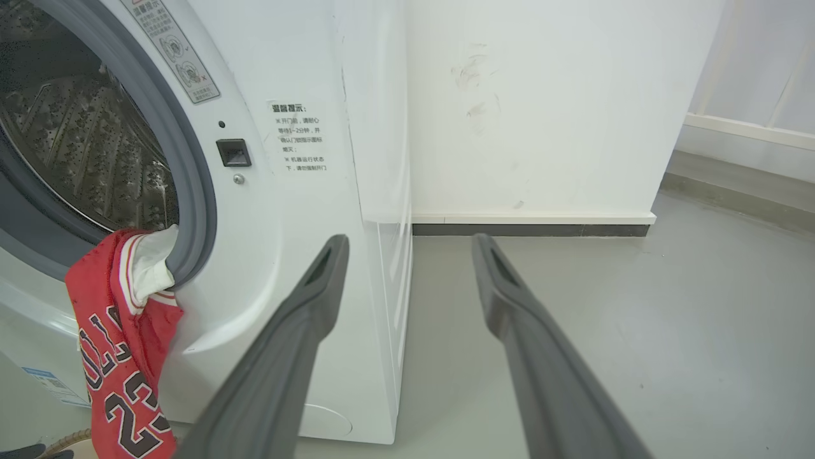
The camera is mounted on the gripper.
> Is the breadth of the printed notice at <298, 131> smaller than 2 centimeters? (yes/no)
no
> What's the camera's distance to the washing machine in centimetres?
23.0 centimeters
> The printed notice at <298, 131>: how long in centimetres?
4.9 centimeters
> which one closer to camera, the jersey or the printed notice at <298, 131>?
the printed notice
